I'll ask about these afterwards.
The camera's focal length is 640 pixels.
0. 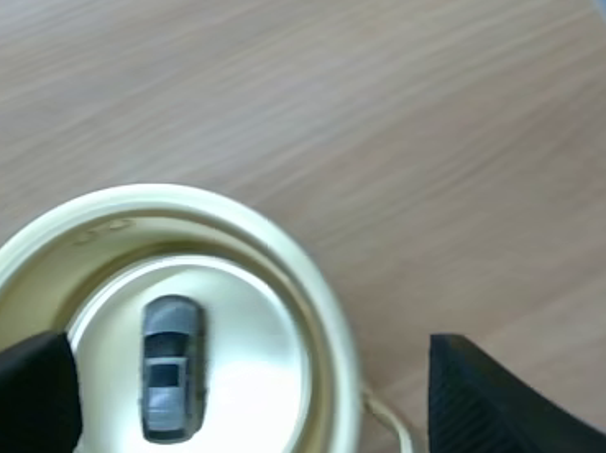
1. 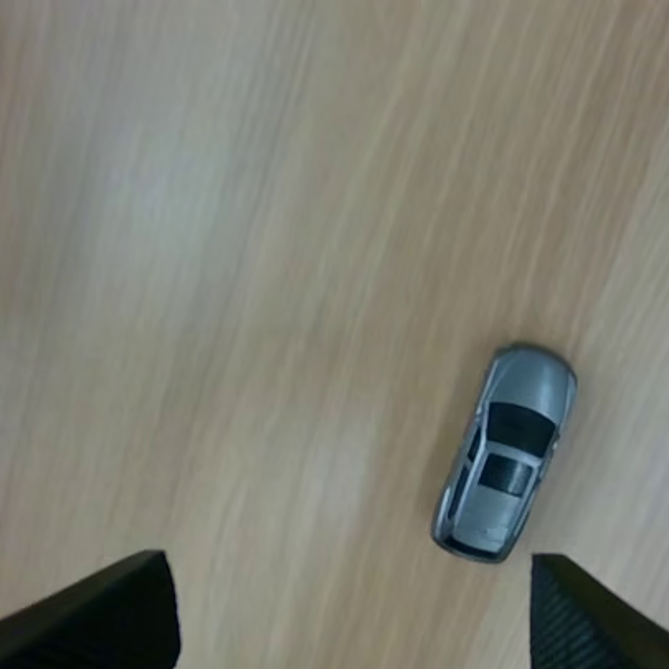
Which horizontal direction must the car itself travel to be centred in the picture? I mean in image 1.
left
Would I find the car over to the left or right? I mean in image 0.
left
